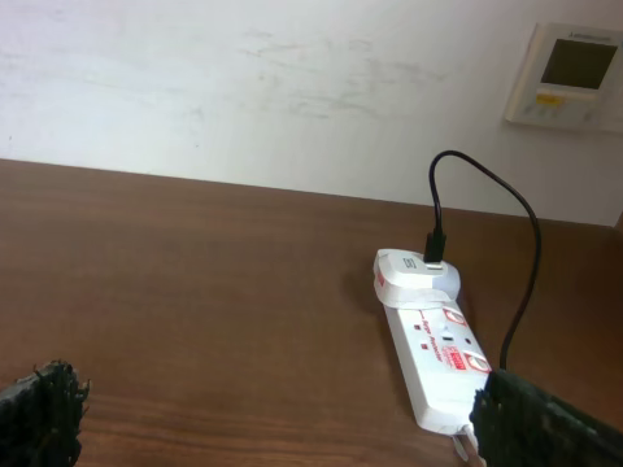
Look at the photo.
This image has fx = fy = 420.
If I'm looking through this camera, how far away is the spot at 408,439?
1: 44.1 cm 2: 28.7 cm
2
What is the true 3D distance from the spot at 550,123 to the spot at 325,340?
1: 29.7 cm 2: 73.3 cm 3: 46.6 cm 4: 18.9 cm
3
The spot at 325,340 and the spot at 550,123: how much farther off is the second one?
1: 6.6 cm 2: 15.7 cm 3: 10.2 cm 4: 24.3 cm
4
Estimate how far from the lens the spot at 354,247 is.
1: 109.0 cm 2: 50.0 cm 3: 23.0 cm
2
